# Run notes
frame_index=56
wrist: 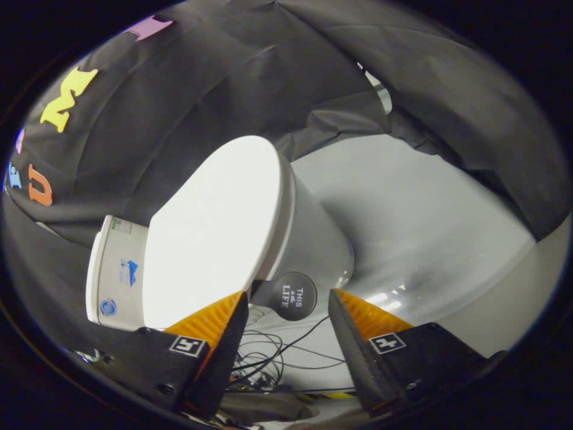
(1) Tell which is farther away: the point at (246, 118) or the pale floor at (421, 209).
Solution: point at (246, 118)
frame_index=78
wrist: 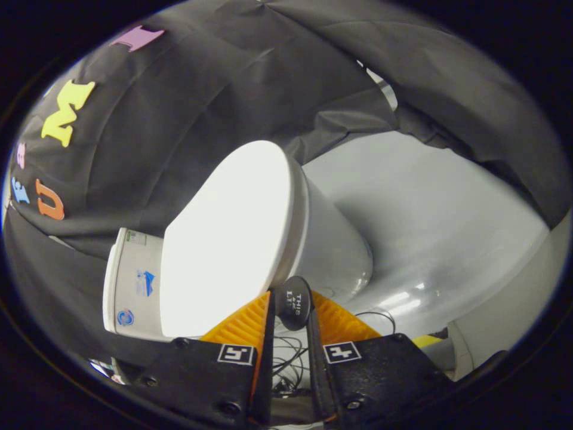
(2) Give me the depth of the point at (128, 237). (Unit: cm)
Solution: 43.2
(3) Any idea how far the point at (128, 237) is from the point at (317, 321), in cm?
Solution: 60.4
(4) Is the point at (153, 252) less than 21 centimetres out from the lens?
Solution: No.
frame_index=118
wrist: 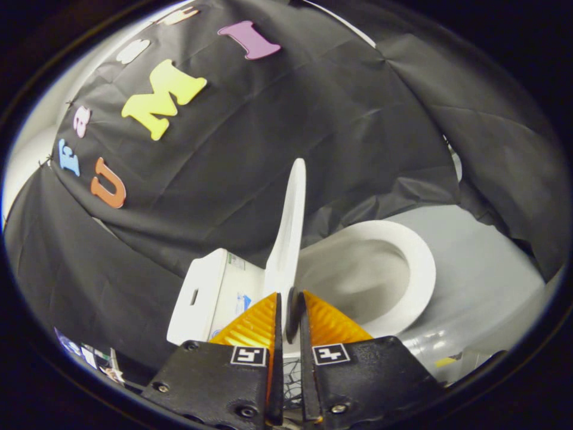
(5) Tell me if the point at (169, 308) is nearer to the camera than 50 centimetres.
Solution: No.
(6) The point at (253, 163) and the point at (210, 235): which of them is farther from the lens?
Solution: point at (210, 235)
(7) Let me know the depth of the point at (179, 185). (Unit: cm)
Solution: 90.2
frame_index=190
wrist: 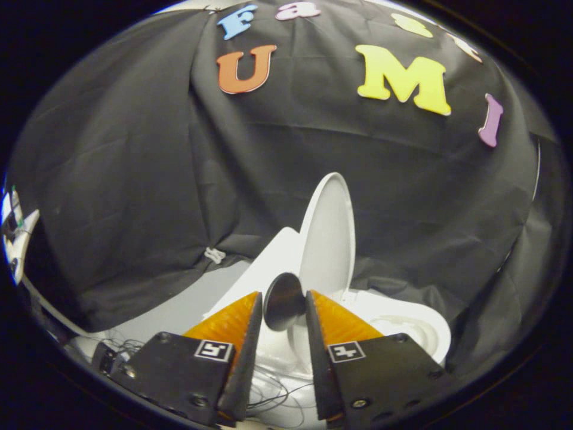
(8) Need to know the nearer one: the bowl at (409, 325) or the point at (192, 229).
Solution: bowl at (409, 325)
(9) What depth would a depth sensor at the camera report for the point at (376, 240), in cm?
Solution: 95.3
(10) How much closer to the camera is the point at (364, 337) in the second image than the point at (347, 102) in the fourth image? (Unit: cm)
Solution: 57.5
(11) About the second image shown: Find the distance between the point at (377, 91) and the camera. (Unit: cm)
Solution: 51.3
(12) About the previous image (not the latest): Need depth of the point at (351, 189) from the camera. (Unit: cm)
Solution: 96.7
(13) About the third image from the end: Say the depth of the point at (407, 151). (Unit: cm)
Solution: 52.4
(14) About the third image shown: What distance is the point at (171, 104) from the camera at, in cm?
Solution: 59.4
